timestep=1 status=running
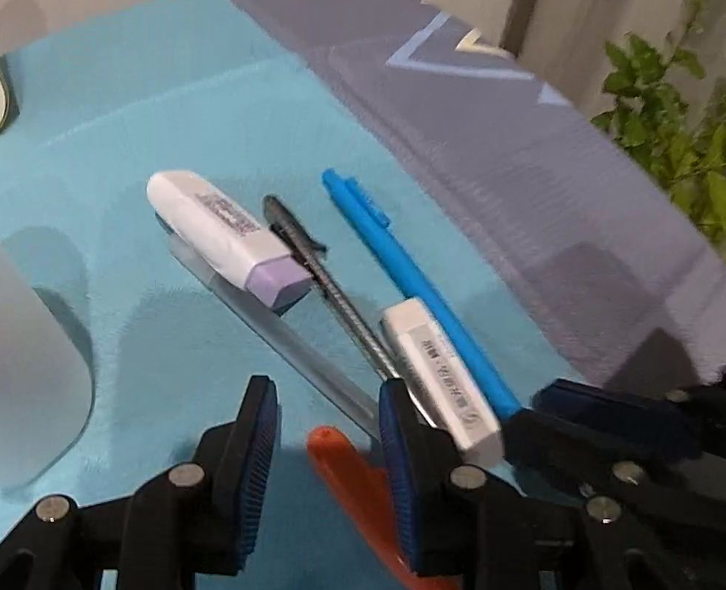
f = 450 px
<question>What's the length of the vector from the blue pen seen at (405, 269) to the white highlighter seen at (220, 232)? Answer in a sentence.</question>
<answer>The blue pen seen at (405, 269) and the white highlighter seen at (220, 232) are 7 centimeters apart.</answer>
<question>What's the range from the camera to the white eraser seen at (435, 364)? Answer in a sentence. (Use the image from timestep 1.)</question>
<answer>Seen from the camera, the white eraser seen at (435, 364) lies at a depth of 14 centimeters.</answer>
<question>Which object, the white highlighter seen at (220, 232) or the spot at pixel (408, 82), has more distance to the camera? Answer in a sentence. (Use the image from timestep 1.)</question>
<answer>Seen from the camera, of the white highlighter seen at (220, 232) and the spot at pixel (408, 82) the further one is the spot at pixel (408, 82).</answer>
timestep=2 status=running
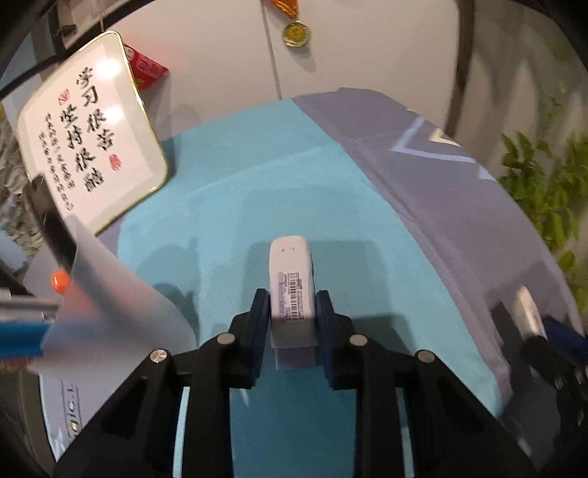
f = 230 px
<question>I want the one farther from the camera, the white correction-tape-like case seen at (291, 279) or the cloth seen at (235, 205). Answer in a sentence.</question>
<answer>Of the white correction-tape-like case seen at (291, 279) and the cloth seen at (235, 205), the camera is farther from the cloth.</answer>
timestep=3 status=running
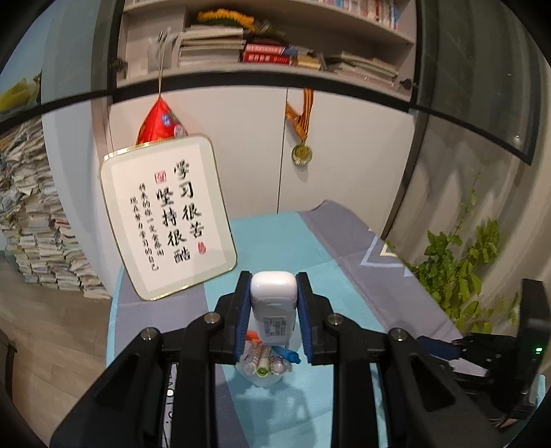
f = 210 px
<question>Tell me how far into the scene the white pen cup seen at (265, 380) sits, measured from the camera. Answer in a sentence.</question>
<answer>Relative to the camera, the white pen cup seen at (265, 380) sits at a depth of 21 centimeters.</answer>
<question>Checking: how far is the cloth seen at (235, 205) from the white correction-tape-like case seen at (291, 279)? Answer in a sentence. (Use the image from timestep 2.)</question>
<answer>As the crow flies, the cloth seen at (235, 205) to the white correction-tape-like case seen at (291, 279) is 10 centimeters.</answer>
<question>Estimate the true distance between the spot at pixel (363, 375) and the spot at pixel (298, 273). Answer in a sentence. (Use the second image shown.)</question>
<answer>The Euclidean distance from the spot at pixel (363, 375) to the spot at pixel (298, 273) measures 7 centimeters.</answer>
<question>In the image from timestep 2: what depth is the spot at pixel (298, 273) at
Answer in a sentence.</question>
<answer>Judging by eye, the spot at pixel (298, 273) is 12 centimeters from the camera.</answer>
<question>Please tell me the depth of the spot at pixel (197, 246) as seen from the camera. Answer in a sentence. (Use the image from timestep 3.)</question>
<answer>The spot at pixel (197, 246) is at a depth of 33 centimeters.</answer>
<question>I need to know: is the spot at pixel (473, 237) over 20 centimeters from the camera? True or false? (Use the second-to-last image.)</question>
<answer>false</answer>
